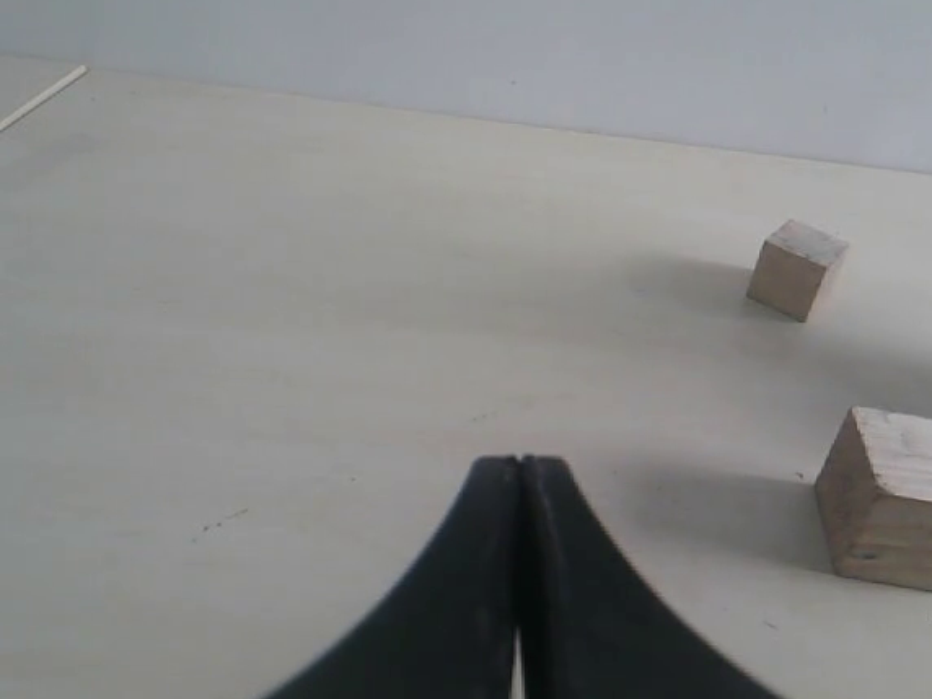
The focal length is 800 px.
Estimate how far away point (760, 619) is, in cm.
30.9
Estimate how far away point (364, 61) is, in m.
0.65
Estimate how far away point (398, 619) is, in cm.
7.5
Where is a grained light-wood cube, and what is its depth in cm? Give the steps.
Location: (914, 510)
Edge pixels: (898, 584), (927, 418)
Size in the image = √((927 − 898)² + (584 − 418)²) = 169 px
Actual size ≈ 6.8 cm
Depth = focal length × actual size ÷ size in the image = 800 × 6.8 ÷ 169 = 32.2 cm
